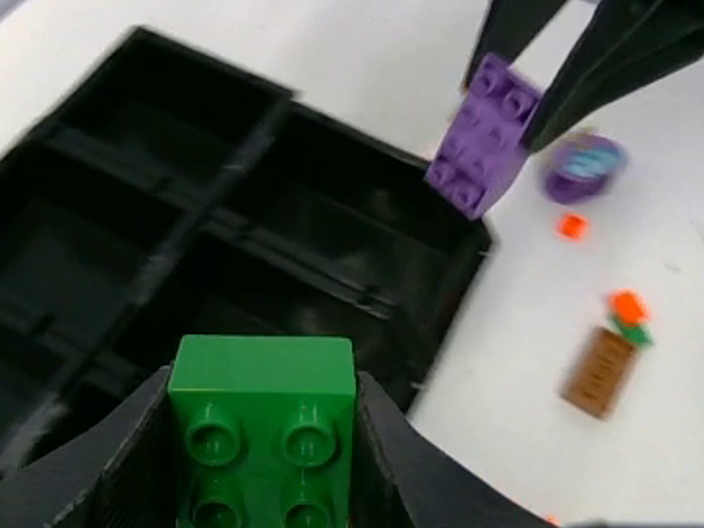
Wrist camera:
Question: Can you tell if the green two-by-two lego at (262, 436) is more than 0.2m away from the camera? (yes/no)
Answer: No

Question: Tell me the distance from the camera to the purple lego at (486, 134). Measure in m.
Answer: 0.319

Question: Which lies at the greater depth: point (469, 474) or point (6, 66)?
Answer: point (6, 66)

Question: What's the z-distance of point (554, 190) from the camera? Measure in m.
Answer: 0.629

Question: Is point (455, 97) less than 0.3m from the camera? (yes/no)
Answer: No

